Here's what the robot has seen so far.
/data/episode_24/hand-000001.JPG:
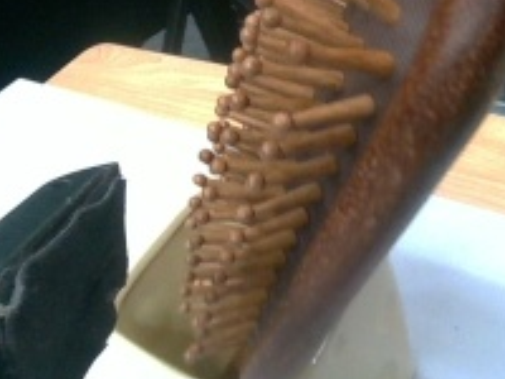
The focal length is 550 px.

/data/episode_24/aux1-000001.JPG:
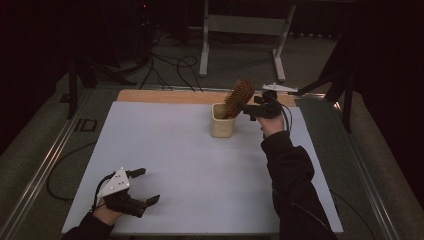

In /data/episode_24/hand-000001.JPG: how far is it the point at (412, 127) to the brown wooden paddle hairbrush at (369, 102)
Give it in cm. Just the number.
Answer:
1.6
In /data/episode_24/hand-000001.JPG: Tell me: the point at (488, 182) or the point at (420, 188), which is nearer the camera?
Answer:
point at (420, 188)
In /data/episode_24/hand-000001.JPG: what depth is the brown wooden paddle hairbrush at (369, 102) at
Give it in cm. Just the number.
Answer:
10.2
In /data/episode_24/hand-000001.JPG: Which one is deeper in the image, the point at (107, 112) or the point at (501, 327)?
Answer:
point at (107, 112)
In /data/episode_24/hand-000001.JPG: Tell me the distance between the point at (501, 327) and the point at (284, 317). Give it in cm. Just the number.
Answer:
19.1
